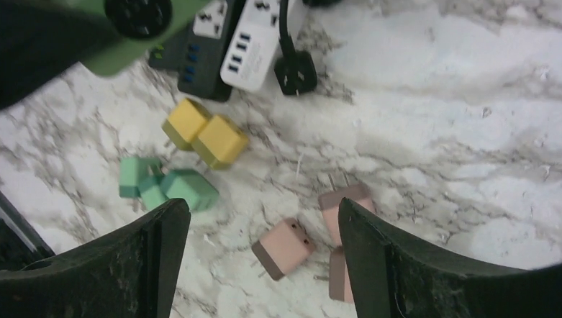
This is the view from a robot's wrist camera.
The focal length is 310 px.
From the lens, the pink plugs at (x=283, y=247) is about twenty-eight centimetres away.
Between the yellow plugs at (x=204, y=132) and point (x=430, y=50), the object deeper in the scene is the yellow plugs at (x=204, y=132).
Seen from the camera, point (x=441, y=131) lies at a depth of twenty-six centimetres.
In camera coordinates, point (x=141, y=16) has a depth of eighteen centimetres.
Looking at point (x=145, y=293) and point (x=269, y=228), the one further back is point (x=269, y=228).
